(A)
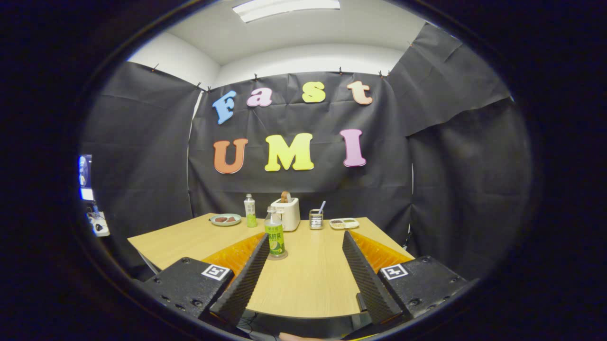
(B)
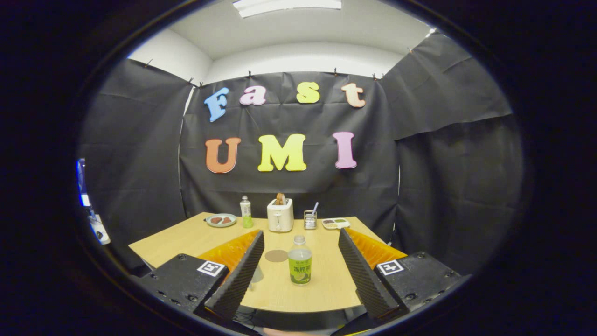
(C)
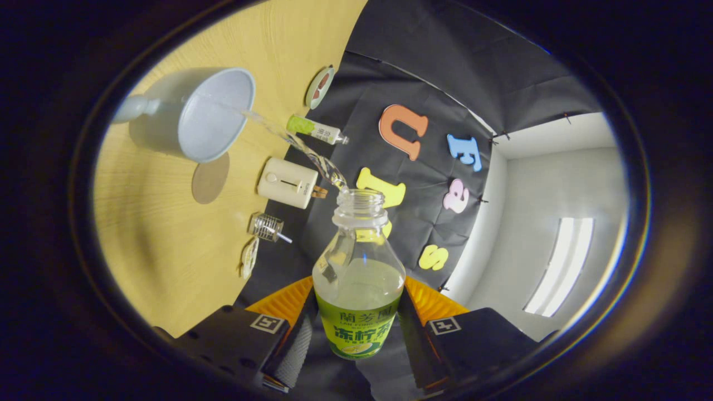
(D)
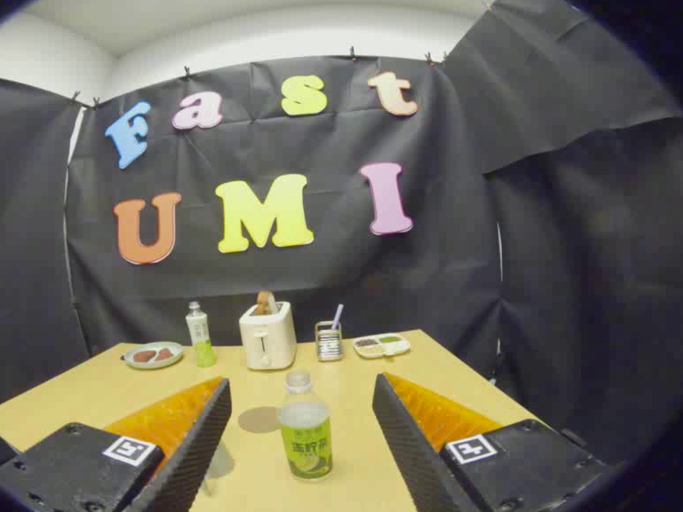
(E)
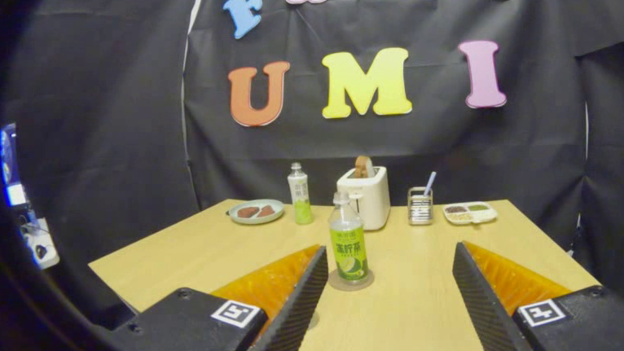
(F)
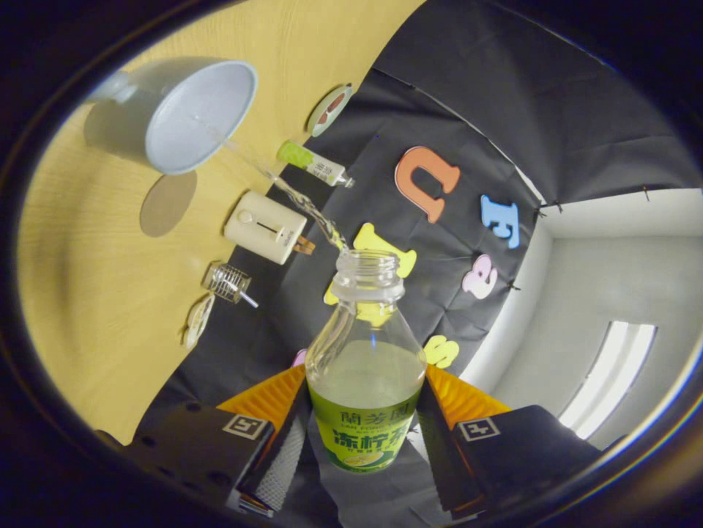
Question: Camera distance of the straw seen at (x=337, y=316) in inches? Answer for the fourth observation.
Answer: About 32.5 inches from the camera.

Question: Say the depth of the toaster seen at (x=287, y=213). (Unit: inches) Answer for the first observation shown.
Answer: Somewhere near 27.8 inches.

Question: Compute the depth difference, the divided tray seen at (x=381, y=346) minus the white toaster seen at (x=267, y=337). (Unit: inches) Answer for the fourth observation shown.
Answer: Roughly 4.4 inches.

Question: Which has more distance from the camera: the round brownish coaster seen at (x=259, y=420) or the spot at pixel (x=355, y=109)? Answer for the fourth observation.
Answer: The spot at pixel (x=355, y=109) is further.

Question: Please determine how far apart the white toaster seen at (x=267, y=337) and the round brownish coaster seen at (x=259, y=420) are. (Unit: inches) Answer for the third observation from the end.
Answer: That's roughly 10.3 inches.

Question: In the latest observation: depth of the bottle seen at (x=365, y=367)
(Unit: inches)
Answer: 3.5 inches.

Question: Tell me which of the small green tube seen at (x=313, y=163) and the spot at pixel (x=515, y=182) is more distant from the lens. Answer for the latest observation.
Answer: My answer is the spot at pixel (x=515, y=182).

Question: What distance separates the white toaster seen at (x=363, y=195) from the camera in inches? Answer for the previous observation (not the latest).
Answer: Its depth is about 26.8 inches.

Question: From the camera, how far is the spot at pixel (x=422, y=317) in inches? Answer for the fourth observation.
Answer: About 39.5 inches from the camera.

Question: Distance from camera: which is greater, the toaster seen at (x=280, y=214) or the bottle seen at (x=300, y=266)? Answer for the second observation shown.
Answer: That's the toaster.

